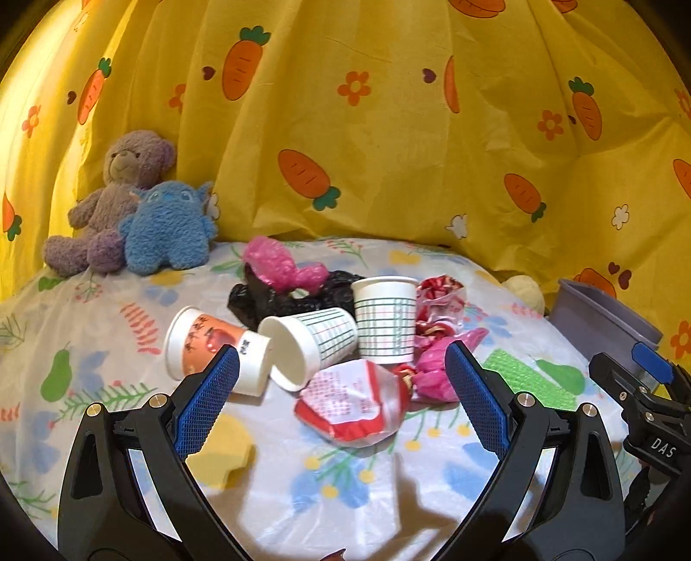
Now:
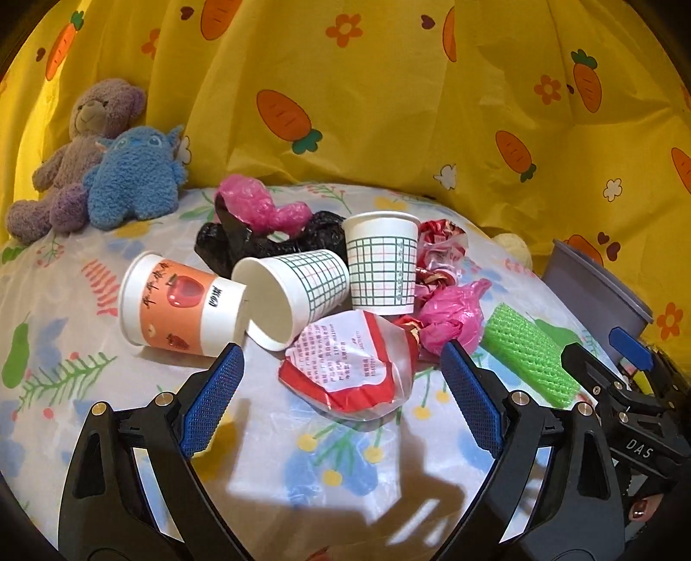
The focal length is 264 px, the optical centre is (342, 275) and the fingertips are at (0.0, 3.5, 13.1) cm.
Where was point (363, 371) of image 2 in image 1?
[361, 409]
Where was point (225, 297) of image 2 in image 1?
[252, 347]
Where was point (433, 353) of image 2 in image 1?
[426, 395]
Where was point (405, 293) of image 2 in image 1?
[404, 345]
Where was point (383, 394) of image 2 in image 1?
[375, 427]
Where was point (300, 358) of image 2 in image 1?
[311, 397]
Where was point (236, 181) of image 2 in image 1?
[260, 242]
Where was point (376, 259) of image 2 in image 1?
[378, 317]
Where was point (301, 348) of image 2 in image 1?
[312, 389]
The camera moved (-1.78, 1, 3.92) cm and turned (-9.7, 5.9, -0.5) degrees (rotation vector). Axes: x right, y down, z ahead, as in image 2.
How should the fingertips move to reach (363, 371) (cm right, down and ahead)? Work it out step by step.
In image 1: (361, 409)
Lens distortion: small
With the camera's turn undone = (361, 409) rotated by (9.7, -5.9, 0.5) degrees = (332, 357)
Parallax in x = 332 − 363 = -31 px
Pixels from centre = 332 − 342 = -10 px
Depth = (focal length × move right − pixels from centre × move ahead) ÷ parallax = (264 × (-1.78) − (-10) × 3.92) ÷ (-31) = (-469.92 − (-39.2)) ÷ (-31) = -430.72 ÷ (-31) = 13.9 cm
Right of the camera ≈ 1.2 cm
Down from the camera ≈ 5.4 cm
Offset = (right, down, depth) − fingertips = (1.2, 5.4, 13.9) − (0.0, 3.5, 13.1) = (1.2, 1.9, 0.8) cm
Would the fingertips close on that exact spot? no
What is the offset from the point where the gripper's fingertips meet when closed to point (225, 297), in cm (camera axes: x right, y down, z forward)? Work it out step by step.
In image 1: (252, 347)
Lens distortion: small
With the camera's turn undone = (252, 347) rotated by (9.7, -5.9, 0.5) degrees = (223, 302)
Parallax in y = 302 − 297 = 5 px, too small to triangulate
Depth by eye ≈ 14.7 cm
Right of the camera ≈ -7.0 cm
Down from the camera ≈ 1.4 cm
Offset = (right, down, depth) − fingertips = (-7.0, 1.4, 14.7) − (0.0, 3.5, 13.1) = (-7.0, -2.1, 1.6) cm
Would the fingertips close on that exact spot? no
